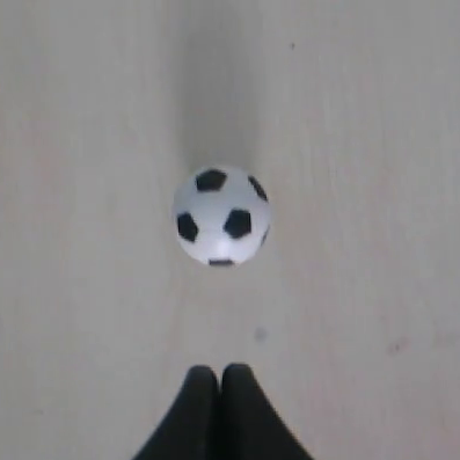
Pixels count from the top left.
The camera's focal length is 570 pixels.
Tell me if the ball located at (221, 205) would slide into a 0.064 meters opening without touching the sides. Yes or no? Yes
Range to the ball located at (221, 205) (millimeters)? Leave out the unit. 186
